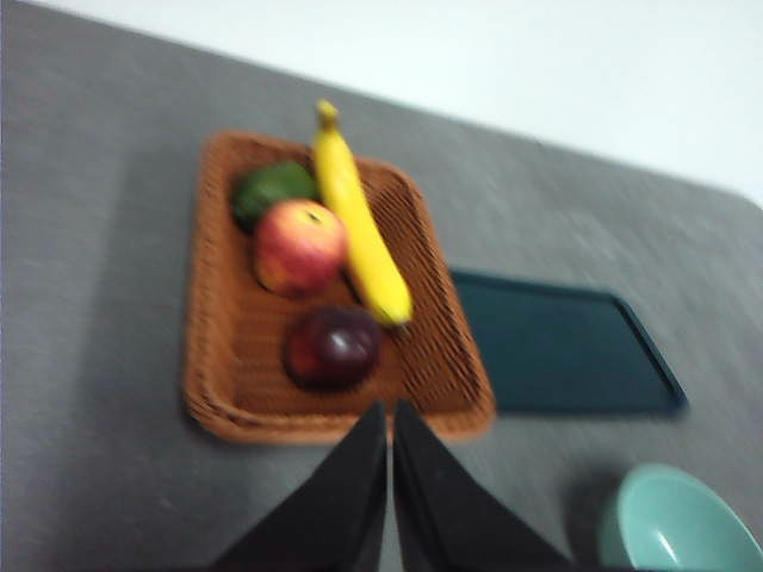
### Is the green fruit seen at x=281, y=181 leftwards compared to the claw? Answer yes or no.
Yes.

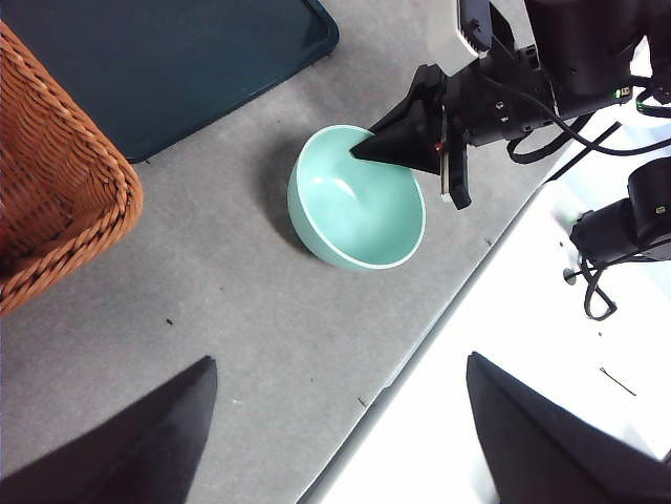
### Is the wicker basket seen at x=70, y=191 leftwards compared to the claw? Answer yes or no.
Yes.

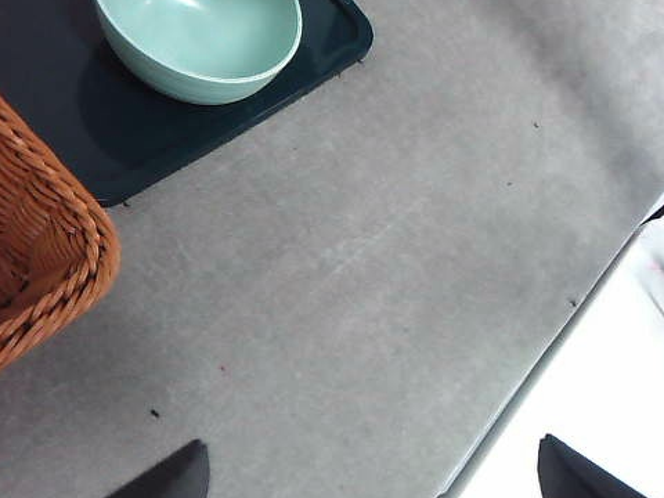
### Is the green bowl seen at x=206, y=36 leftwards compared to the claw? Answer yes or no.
Yes.

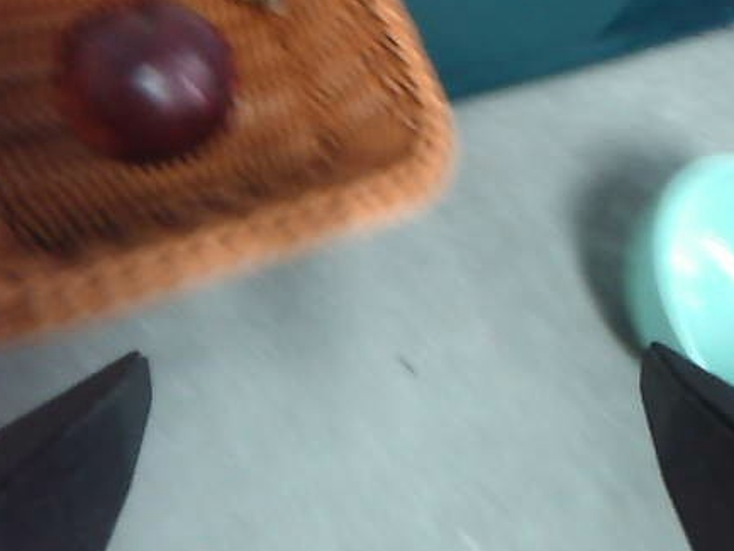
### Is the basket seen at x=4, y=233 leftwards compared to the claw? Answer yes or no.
Yes.

